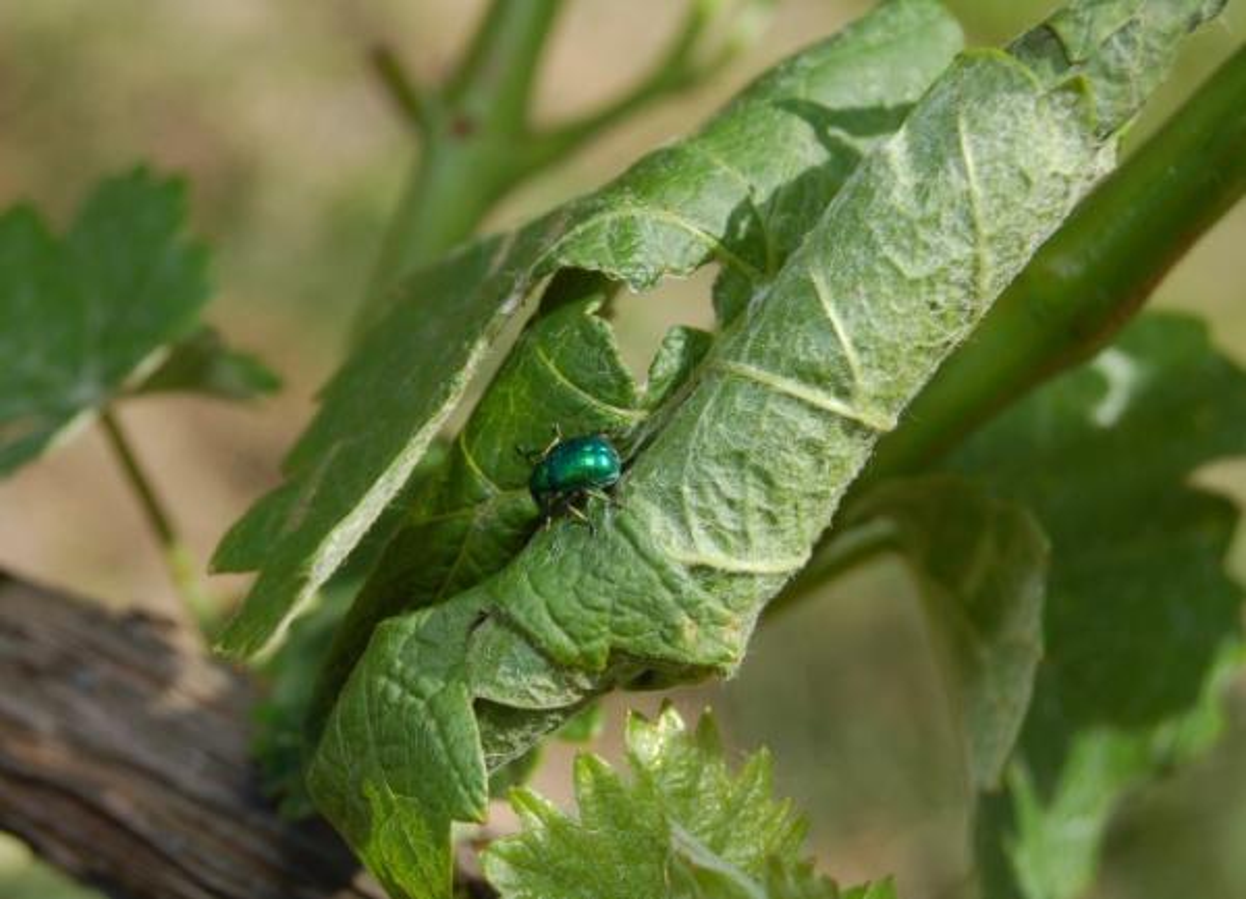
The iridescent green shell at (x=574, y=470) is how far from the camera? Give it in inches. 6.9 in
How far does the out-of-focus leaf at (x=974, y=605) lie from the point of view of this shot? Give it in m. 0.207 m
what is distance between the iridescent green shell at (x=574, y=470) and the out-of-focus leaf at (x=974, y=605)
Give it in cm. 4.6 cm
